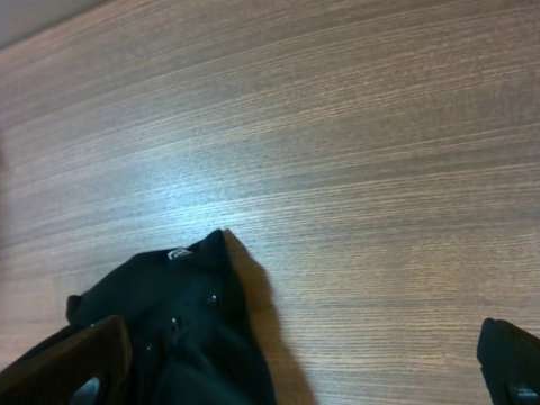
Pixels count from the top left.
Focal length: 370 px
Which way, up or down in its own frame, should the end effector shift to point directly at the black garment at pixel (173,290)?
down
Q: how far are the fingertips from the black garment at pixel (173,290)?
10.0 inches
